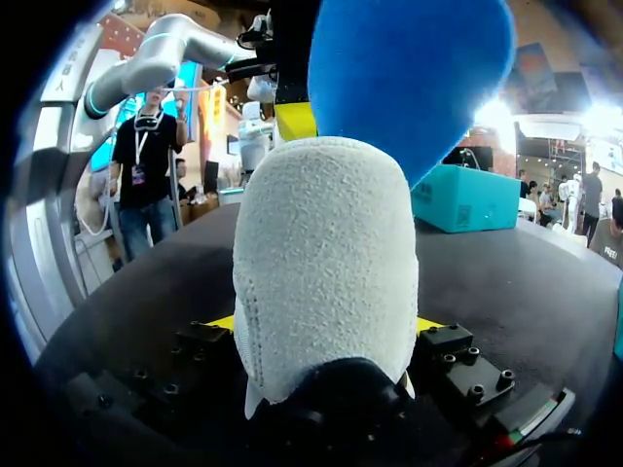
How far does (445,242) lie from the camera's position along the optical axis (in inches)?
12.85

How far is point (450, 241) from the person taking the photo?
32.9 centimetres

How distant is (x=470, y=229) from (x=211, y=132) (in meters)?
5.142

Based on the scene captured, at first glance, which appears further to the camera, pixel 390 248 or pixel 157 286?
pixel 157 286

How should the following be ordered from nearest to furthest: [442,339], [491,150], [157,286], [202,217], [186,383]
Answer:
[186,383] < [442,339] < [157,286] < [202,217] < [491,150]

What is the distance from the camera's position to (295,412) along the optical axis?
0.041 meters

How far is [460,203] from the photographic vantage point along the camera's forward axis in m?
0.349

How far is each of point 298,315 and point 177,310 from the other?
19.0 cm

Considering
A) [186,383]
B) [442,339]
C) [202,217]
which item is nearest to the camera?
[186,383]

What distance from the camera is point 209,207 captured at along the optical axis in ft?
5.405

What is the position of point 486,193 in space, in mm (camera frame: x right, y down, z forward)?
(362, -104, 348)

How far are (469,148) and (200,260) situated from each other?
672.3cm

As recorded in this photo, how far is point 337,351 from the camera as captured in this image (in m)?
0.049

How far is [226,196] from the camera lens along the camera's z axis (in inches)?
50.10

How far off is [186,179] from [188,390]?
4207 millimetres

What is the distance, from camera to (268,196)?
0.180 ft

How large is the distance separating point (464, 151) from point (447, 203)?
6281mm

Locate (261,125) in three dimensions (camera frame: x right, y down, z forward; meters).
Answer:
(-0.519, -0.921, 1.424)

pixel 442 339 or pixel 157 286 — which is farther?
pixel 157 286

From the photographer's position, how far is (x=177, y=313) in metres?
0.158

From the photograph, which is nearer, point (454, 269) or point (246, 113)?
point (454, 269)

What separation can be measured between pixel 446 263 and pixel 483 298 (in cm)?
9.0

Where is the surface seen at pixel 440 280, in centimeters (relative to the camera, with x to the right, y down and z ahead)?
(13.7, 4.9, 21.3)
